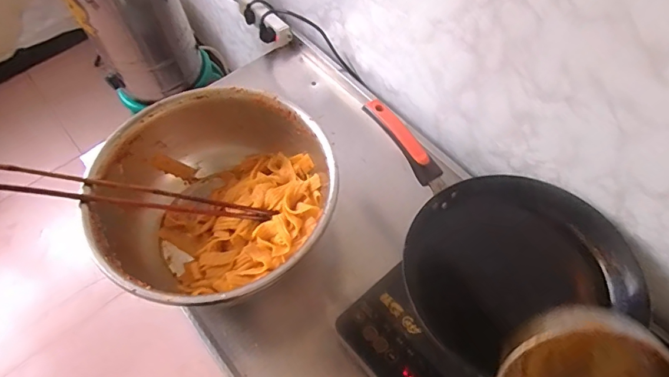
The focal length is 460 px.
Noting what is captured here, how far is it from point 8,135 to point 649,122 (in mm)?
2355

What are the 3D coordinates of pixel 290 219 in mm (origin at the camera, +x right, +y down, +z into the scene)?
(-78, 54, 806)

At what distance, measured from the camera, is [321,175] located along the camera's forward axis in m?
0.825

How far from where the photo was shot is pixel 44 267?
1.659 metres

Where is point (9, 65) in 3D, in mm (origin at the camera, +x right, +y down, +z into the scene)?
(-1405, -534, 1990)

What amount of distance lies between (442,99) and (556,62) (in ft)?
0.813

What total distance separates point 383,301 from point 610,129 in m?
0.402

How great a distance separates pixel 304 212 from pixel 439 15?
1.286ft

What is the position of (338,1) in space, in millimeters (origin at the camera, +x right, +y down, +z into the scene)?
(8, -386, 949)

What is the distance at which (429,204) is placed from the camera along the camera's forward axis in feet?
2.375

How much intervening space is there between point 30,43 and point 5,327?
1227mm

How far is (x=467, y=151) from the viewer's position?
2.840 ft

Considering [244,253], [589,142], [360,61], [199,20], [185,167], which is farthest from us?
[199,20]

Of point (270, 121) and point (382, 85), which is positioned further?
point (382, 85)

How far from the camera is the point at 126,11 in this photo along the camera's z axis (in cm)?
123.1

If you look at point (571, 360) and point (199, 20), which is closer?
point (571, 360)

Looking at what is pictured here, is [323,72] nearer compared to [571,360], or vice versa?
[571,360]

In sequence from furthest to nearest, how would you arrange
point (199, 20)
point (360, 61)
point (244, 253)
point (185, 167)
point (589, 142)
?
point (199, 20)
point (360, 61)
point (185, 167)
point (244, 253)
point (589, 142)

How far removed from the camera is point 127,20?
1.245 m

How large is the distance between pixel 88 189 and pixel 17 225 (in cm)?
127.4

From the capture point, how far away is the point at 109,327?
1429 millimetres

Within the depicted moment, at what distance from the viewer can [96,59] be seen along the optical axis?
207.8 cm

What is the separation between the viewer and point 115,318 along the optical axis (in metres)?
1.442
